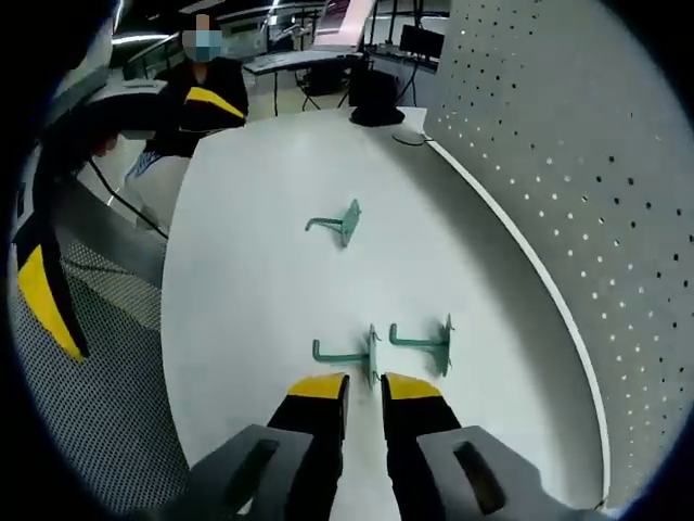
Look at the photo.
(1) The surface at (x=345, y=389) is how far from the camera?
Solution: 87 mm
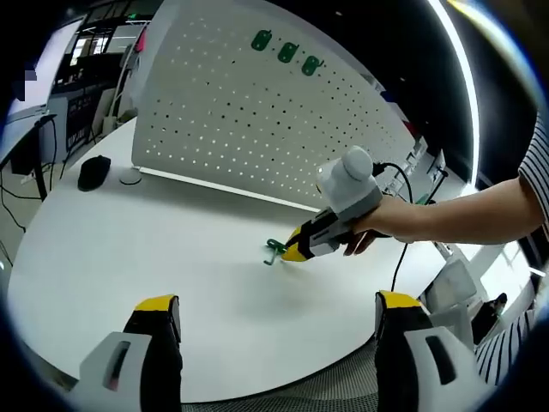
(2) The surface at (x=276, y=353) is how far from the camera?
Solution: 171 mm
